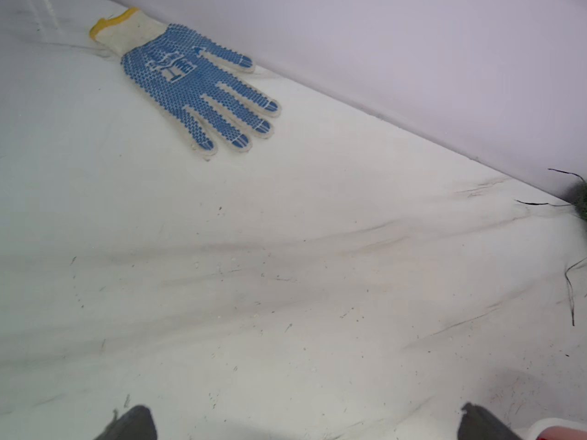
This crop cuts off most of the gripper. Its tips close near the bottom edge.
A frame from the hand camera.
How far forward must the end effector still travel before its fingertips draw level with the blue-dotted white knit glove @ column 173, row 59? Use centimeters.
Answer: 36.7 centimeters
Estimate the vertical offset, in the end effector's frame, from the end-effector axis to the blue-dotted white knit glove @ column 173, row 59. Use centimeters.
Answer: 10.9 centimeters up
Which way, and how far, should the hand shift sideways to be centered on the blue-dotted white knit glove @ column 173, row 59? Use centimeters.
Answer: 16.6 centimeters to the left
